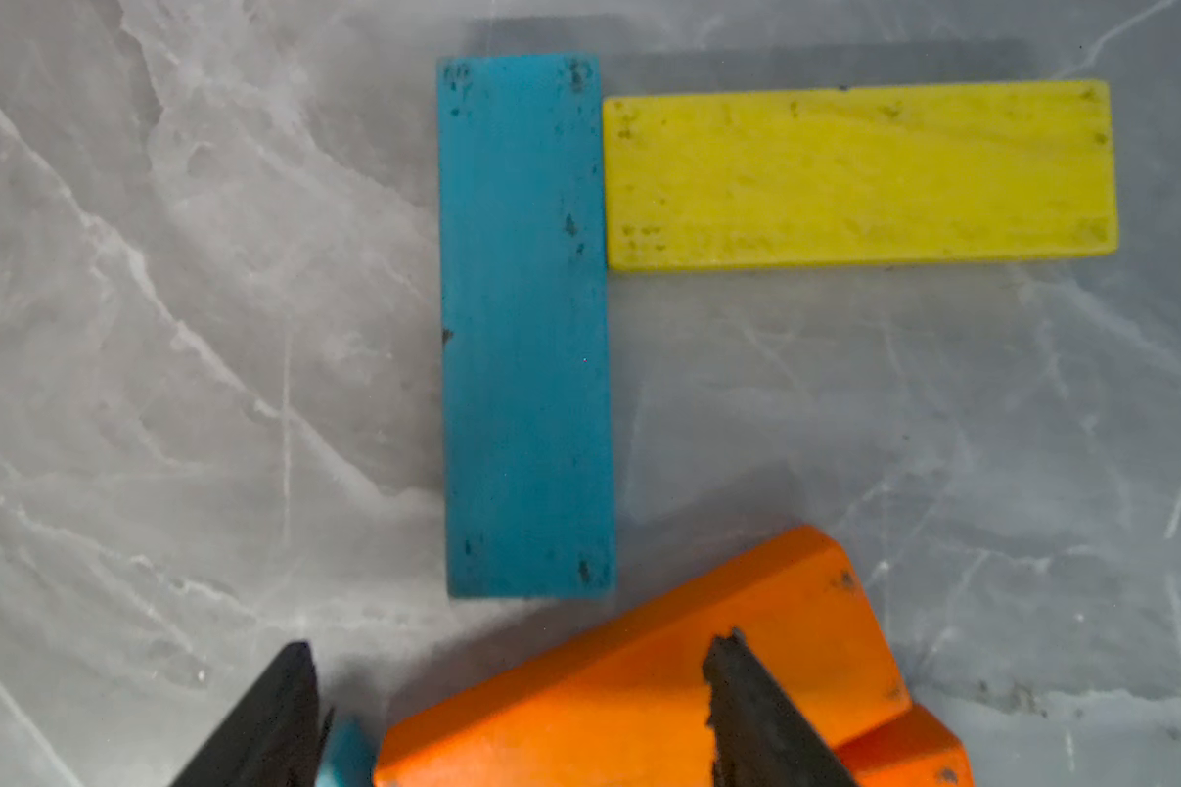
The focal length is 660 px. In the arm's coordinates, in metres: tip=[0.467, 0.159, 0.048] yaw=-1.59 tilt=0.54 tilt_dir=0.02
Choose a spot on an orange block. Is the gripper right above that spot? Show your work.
Orange block: pixel (612, 735)
Spot straight below the gripper: (524, 595)
Error right in the picture ~ 0.015 m
Error up in the picture ~ -0.018 m
Picture right, in the arm's axes = (cos(yaw), sin(yaw)) = (cos(-1.59), sin(-1.59)) = (-0.019, -1.000)
Picture up, in the arm's axes = (-sin(yaw), cos(yaw)) = (1.000, -0.019)
Move = error right * picture right + error up * picture up = 0.015 * (-0.019, -1.000) + (-0.018) * (1.000, -0.019) = (-0.018, -0.015) m
Goal = tip + move = (0.467, 0.159) + (-0.018, -0.015) = (0.449, 0.144) m
Distance to move = sqrt((-0.018)**2 + (-0.015)**2) = 0.023 m
Lined up (within 0.02 m)? 0.023 >= 0.02, so no
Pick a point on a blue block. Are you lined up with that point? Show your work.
Blue block: pixel (528, 329)
Spot straight below the gripper: (524, 595)
Error right in the picture ~ 0.000 m
Error up in the picture ~ 0.048 m
Picture right, in the arm's axes = (cos(yaw), sin(yaw)) = (cos(-1.59), sin(-1.59)) = (-0.019, -1.000)
Picture up, in the arm's axes = (-sin(yaw), cos(yaw)) = (1.000, -0.019)
Move = error right * picture right + error up * picture up = 0.000 * (-0.019, -1.000) + 0.048 * (1.000, -0.019) = (0.048, -0.001) m
Goal = tip + move = (0.467, 0.159) + (0.048, -0.001) = (0.515, 0.158) m
Distance to move = sqrt(0.048**2 + (-0.001)**2) = 0.048 m
Lined up (within 0.02 m)? 0.048 >= 0.02, so no
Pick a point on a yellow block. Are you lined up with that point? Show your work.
Yellow block: pixel (856, 172)
Spot straight below the gripper: (524, 595)
Error right in the picture ~ 0.059 m
Error up in the picture ~ 0.074 m
Picture right, in the arm's axes = (cos(yaw), sin(yaw)) = (cos(-1.59), sin(-1.59)) = (-0.019, -1.000)
Picture up, in the arm's axes = (-sin(yaw), cos(yaw)) = (1.000, -0.019)
Move = error right * picture right + error up * picture up = 0.059 * (-0.019, -1.000) + 0.074 * (1.000, -0.019) = (0.073, -0.060) m
Goal = tip + move = (0.467, 0.159) + (0.073, -0.060) = (0.540, 0.099) m
Distance to move = sqrt(0.073**2 + (-0.060)**2) = 0.094 m
Lined up (within 0.02 m)? 0.094 >= 0.02, so no
